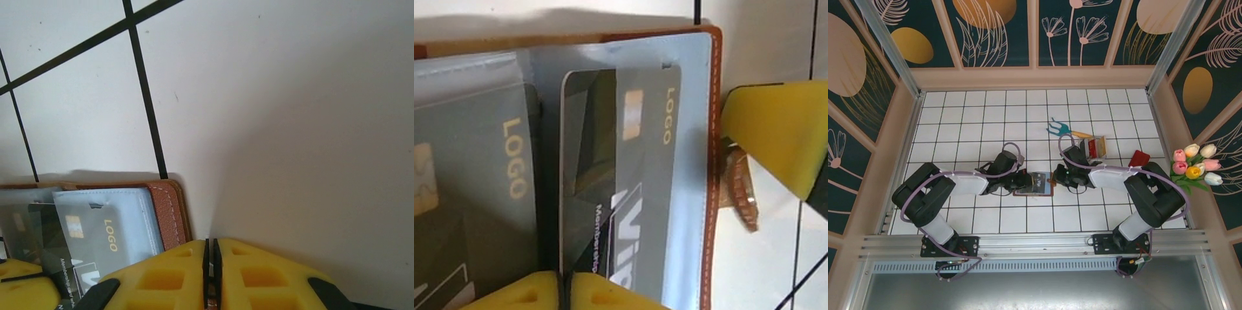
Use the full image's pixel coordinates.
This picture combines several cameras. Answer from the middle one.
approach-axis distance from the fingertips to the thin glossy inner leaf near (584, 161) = 1.2 cm
